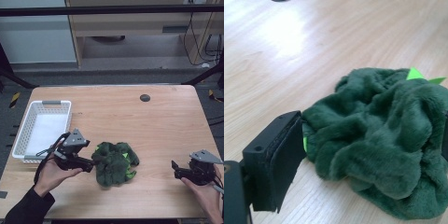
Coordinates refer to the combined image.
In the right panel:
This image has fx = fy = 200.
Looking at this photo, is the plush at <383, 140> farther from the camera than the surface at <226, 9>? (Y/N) N
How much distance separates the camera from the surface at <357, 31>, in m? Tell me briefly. Roughly 0.347 metres from the viewpoint.
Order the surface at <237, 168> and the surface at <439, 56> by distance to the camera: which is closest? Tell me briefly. The surface at <237, 168> sits closer.
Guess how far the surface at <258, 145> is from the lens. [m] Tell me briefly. Roughly 0.071 metres.
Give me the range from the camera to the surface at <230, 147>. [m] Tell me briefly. About 0.241 metres from the camera.
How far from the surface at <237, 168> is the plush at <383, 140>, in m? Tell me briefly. Around 0.101 metres, point to point.
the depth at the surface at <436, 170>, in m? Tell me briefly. 0.151 metres, roughly.
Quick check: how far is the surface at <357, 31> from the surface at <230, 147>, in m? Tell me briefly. Roughly 0.262 metres in a straight line.
